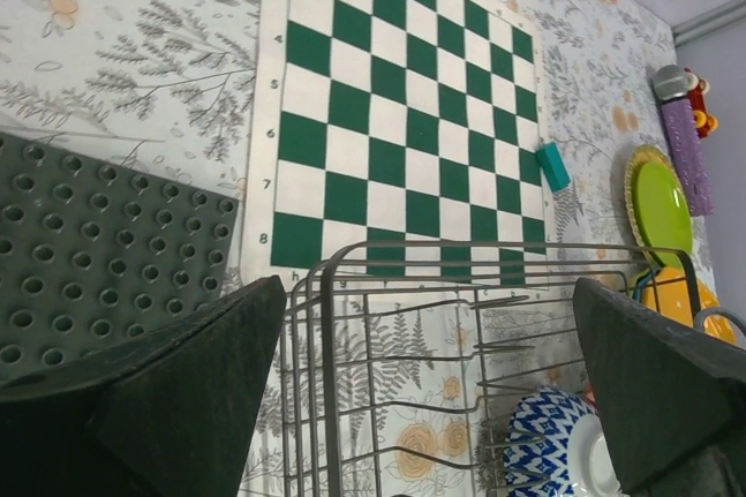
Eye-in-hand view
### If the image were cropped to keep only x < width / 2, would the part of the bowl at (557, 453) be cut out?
yes

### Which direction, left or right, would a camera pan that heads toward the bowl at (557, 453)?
right

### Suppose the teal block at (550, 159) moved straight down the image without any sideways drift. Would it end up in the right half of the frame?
yes

